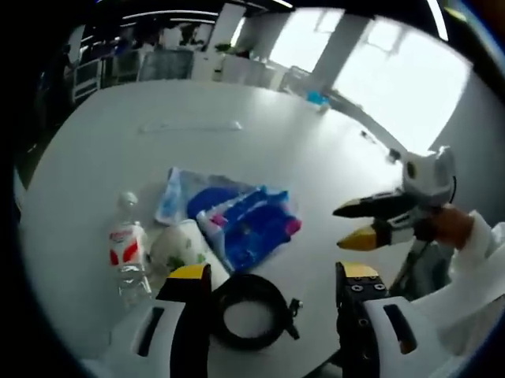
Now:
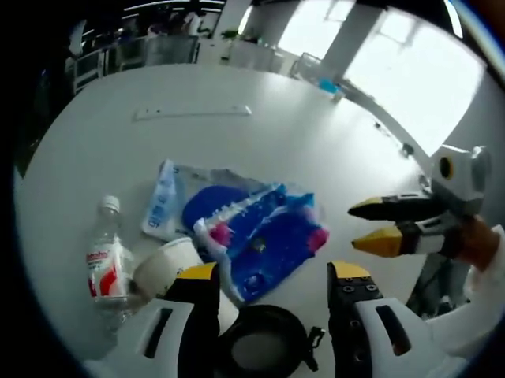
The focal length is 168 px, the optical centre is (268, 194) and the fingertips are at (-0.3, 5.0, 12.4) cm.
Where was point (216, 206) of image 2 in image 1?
[213, 202]
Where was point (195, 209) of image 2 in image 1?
[197, 204]
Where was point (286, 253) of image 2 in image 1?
[267, 236]
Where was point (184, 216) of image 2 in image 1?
[188, 209]
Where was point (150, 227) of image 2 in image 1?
[162, 217]
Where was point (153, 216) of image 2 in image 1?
[164, 209]
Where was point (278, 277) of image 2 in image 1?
[261, 254]
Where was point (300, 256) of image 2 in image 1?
[278, 239]
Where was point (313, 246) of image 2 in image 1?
[289, 232]
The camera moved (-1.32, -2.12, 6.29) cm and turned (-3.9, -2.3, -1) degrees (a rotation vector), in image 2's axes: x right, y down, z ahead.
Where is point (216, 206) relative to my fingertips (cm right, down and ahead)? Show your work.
In image 1: (213, 202)
Lens distortion: small
Corrected for the turn = (213, 202) rotated by (3.9, 2.3, 1) degrees = (220, 190)
Parallax in y = 190 − 206 = -16 px
Pixels from centre = 190 − 194 = -4 px
Depth = (focal length × move down − pixels from centre × move ahead) ÷ parallax = (168 × (-2.12) − (-4) × 6.29) ÷ (-16) = (-356.16 − (-25.16)) ÷ (-16) = -331 ÷ (-16) = 20.7 cm
Right of the camera ≈ -6.7 cm
Down from the camera ≈ 1.6 cm
Offset = (right, down, depth) − fingertips = (-6.7, 1.6, 20.7) − (-0.3, 5.0, 12.4) = (-6.4, -3.4, 8.3) cm
Between the fingers? no
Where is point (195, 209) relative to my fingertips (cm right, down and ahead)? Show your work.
In image 1: (197, 204)
Lens distortion: small
Corrected for the turn = (197, 204) rotated by (3.9, 2.3, 1) degrees = (205, 191)
Parallax in y = 191 − 209 = -18 px
Pixels from centre = 191 − 194 = -3 px
Depth = (focal length × move down − pixels from centre × move ahead) ÷ parallax = (168 × (-2.12) − (-3) × 6.29) ÷ (-18) = (-356.16 − (-18.87)) ÷ (-18) = -337.29 ÷ (-18) = 18.7 cm
Right of the camera ≈ -8.8 cm
Down from the camera ≈ 1.9 cm
Offset = (right, down, depth) − fingertips = (-8.8, 1.9, 18.7) − (-0.3, 5.0, 12.4) = (-8.5, -3.1, 6.3) cm
Between the fingers? no
